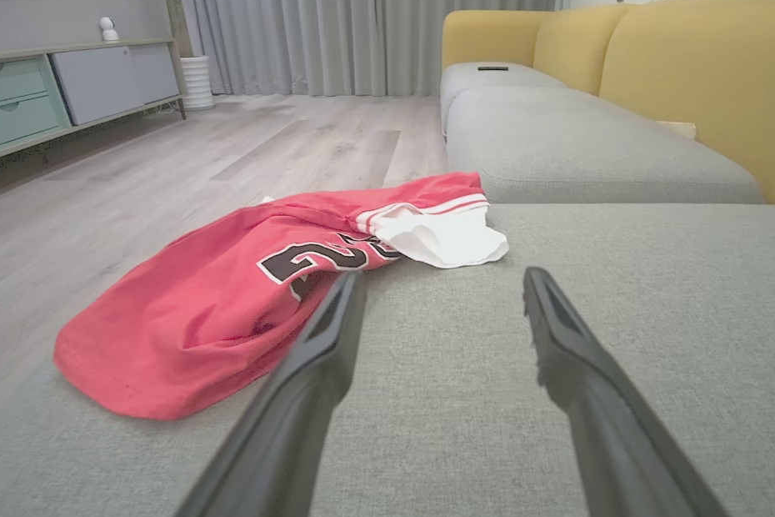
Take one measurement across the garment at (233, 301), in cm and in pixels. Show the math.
Actual size ≈ 38.6 cm
Endpoints: (73, 383), (478, 177)
Apparent size = √((478 - 73)² + (383 - 177)²) = 454 px
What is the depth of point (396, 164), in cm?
190.8
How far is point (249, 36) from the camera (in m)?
3.513
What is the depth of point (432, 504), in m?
0.198
